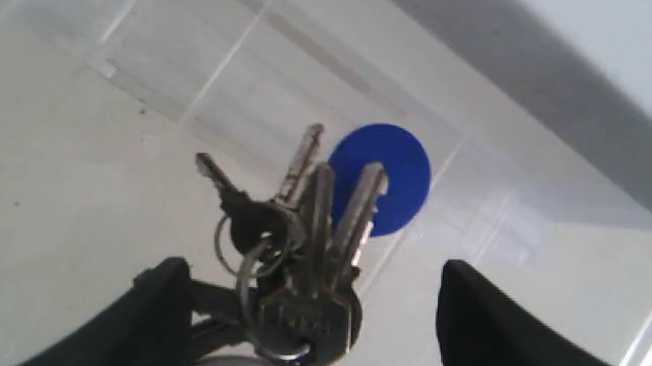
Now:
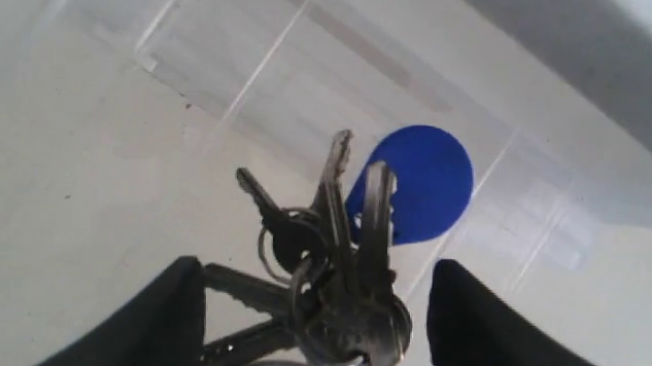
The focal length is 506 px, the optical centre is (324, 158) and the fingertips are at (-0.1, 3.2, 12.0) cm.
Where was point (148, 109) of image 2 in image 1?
[106, 115]
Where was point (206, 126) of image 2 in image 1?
[165, 131]
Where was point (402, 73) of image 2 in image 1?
[361, 81]
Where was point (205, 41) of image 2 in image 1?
[164, 47]
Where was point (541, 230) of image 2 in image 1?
[489, 228]
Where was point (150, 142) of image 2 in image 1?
[108, 148]
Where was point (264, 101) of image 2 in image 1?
[226, 107]
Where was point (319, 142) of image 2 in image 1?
[284, 148]
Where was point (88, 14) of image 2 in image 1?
[41, 18]
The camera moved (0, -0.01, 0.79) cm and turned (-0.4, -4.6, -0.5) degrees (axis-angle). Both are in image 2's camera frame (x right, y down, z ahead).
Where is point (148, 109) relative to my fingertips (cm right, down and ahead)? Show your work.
In image 1: (106, 115)
Lens distortion: small
Corrected for the turn = (106, 115) rotated by (0.4, 4.6, 0.5) degrees = (153, 111)
Parallax in x = 153 − 148 = 5 px, too small to triangulate
Depth by eye ≈ 26.4 cm
Right of the camera = (x − centre x) × depth ÷ focal length = (148 − 324) × 26.4 ÷ 506 = -9.2 cm
Down from the camera = (y − centre y) × depth ÷ focal length = (109 − 158) × 26.4 ÷ 506 = -2.6 cm
From the fingertips = (right, down, depth) − fingertips = (-9.2, -2.6, 26.4) − (-0.1, 3.2, 12.0) = (-9.1, -5.8, 14.4) cm
Between the fingers? no
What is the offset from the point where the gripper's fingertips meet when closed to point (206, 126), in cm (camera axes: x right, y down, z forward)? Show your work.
In image 1: (165, 131)
Lens distortion: small
Corrected for the turn = (165, 131) rotated by (0.4, 4.6, 0.5) degrees = (209, 127)
Parallax in x = 209 − 206 = 3 px, too small to triangulate
Depth by eye ≈ 27.2 cm
Right of the camera = (x − centre x) × depth ÷ focal length = (206 − 324) × 27.2 ÷ 506 = -6.3 cm
Down from the camera = (y − centre y) × depth ÷ focal length = (126 − 158) × 27.2 ÷ 506 = -1.7 cm
From the fingertips = (right, down, depth) − fingertips = (-6.3, -1.7, 27.2) − (-0.1, 3.2, 12.0) = (-6.2, -4.9, 15.2) cm
Between the fingers? no
